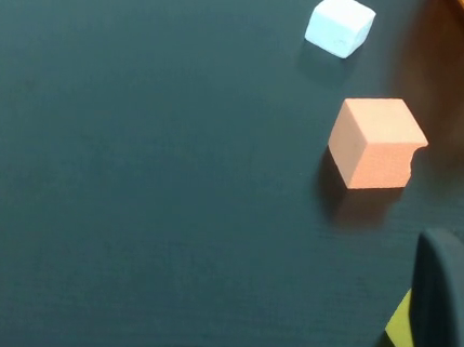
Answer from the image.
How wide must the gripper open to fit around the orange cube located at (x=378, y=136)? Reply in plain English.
Looks like 0.058 meters.
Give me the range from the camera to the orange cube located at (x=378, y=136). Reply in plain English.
The depth is 0.358 meters.
